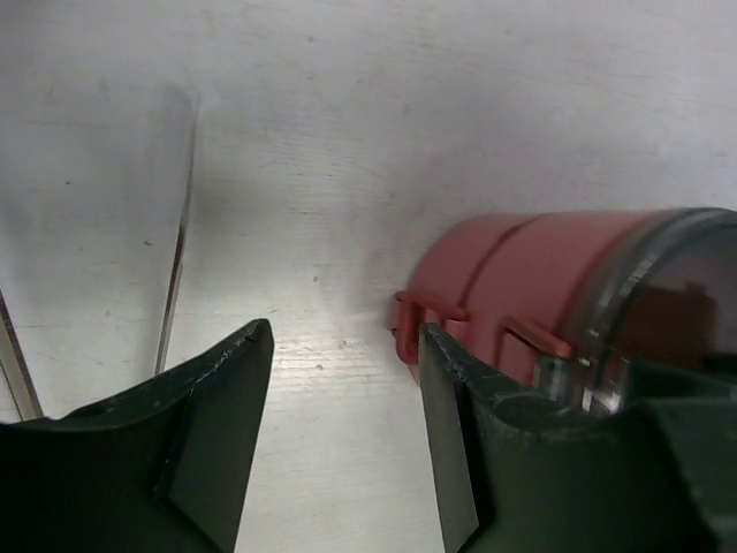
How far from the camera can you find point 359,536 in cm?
30.8

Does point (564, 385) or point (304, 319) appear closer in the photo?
point (564, 385)

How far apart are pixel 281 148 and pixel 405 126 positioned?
7.9cm

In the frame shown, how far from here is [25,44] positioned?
0.214 meters

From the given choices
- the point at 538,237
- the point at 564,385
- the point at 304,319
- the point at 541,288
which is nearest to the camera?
the point at 564,385

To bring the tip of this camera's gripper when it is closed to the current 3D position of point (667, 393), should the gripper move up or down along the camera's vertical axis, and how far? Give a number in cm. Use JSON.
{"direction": "down", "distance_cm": 2.4}

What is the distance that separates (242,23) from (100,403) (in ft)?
0.752

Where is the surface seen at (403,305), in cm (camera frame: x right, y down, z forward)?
(2.5, 1.4, 25.8)

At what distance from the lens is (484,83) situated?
294 millimetres

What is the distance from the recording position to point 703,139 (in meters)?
0.363

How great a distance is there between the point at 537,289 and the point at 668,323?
0.159ft

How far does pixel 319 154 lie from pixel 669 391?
205 mm

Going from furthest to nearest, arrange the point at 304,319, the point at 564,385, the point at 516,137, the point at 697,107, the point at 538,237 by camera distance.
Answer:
the point at 697,107 → the point at 516,137 → the point at 304,319 → the point at 538,237 → the point at 564,385

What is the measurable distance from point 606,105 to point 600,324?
9.55 inches

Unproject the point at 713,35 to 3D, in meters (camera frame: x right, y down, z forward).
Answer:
(0.277, -0.193, 0.352)

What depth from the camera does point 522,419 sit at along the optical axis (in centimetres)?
6.9

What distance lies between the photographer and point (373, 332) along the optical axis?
29.2 centimetres

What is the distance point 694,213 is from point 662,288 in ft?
0.121

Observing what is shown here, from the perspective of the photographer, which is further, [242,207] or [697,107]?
[697,107]

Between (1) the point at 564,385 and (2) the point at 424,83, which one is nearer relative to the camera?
(1) the point at 564,385

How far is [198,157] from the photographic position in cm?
24.5

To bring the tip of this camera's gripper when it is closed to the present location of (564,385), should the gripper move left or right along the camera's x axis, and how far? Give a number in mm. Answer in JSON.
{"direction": "right", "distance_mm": 77}

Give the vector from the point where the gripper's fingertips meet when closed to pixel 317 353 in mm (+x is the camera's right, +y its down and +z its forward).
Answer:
(-21, 28, 132)

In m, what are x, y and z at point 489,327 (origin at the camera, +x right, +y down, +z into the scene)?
(0.058, 0.021, 0.201)

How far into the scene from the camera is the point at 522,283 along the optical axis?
0.196 metres

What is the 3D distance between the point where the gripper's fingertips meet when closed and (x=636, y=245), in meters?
0.114

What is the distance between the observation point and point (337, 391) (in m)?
0.289
